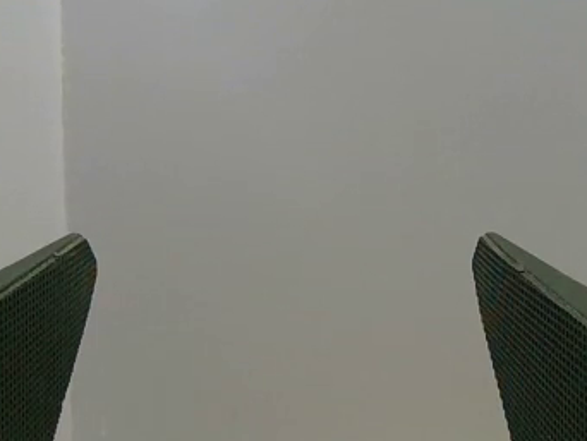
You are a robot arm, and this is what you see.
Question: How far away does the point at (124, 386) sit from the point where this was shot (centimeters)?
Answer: ~90.8 centimeters

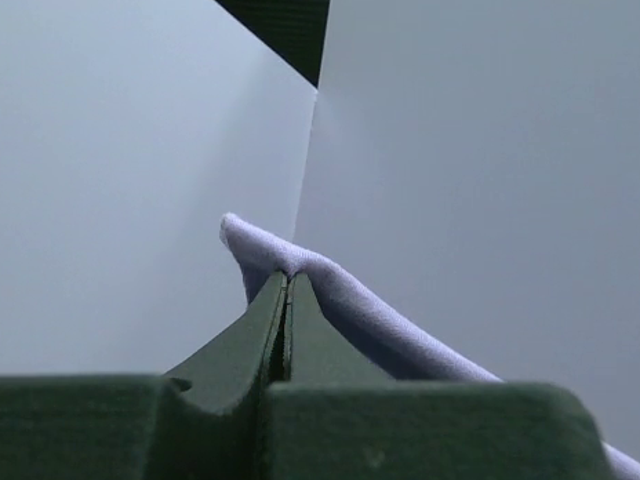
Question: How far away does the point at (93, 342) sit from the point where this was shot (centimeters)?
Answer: ~45.1 centimeters

